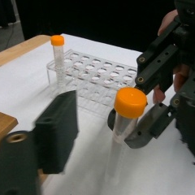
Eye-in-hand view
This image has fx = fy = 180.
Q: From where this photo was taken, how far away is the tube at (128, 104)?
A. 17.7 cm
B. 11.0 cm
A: B. 11.0 cm
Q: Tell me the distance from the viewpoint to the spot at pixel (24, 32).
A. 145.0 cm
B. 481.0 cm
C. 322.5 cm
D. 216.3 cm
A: A. 145.0 cm
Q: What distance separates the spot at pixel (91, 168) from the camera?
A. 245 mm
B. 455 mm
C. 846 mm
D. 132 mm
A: A. 245 mm
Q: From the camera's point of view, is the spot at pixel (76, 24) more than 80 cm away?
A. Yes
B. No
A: A. Yes
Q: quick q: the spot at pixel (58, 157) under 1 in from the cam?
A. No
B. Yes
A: A. No
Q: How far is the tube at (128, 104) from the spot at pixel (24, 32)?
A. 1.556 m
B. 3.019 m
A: A. 1.556 m
